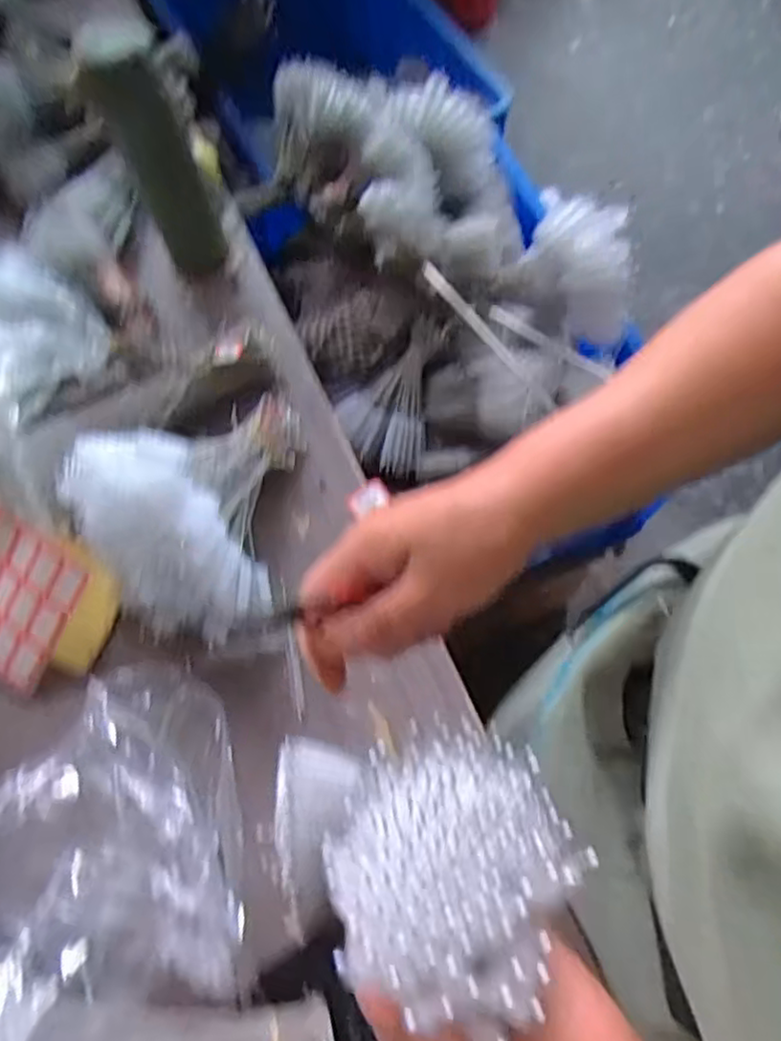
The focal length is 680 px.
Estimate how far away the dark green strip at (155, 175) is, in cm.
59.5
